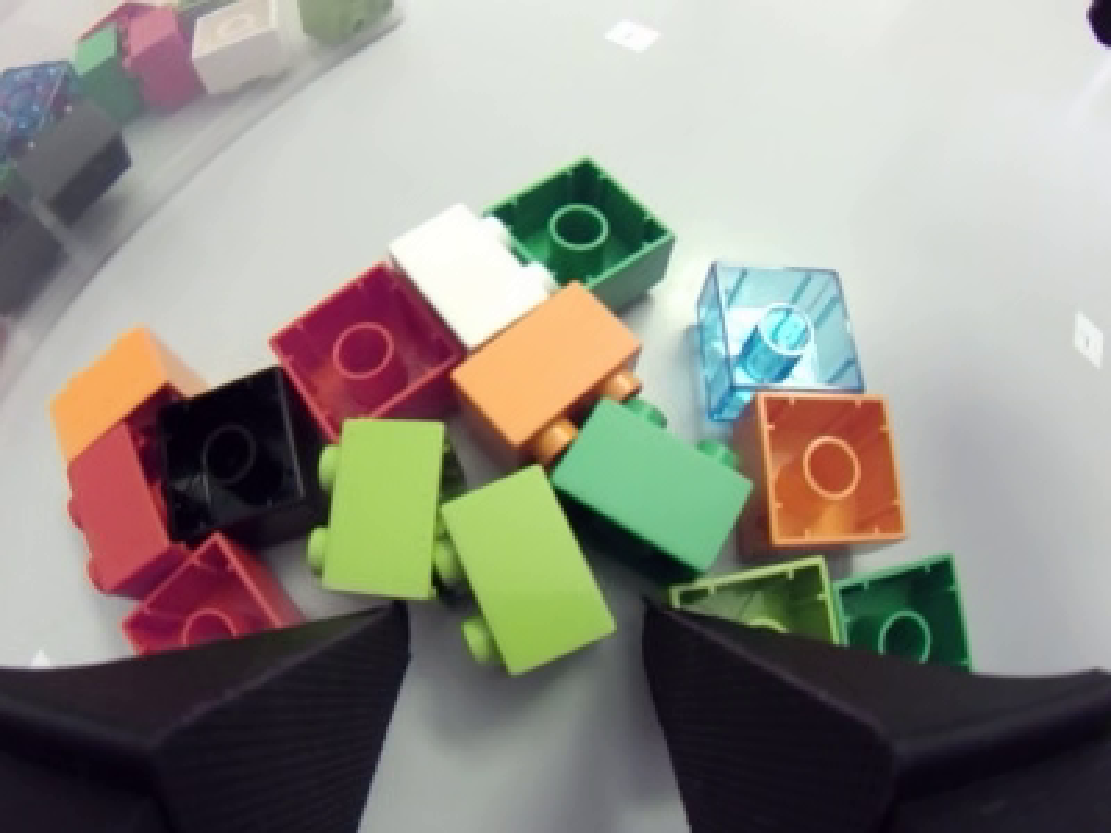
Would you mind estimating how wide the orange duplo brick @ <540, 373> is (mm)? Digits only.

20

Actual length of the lime-green brick @ <523, 567>, please. (Unit: mm) Digits only.

31

What gripper opening do I need for the lime-green brick @ <523, 567> (mm)? Digits only.

19

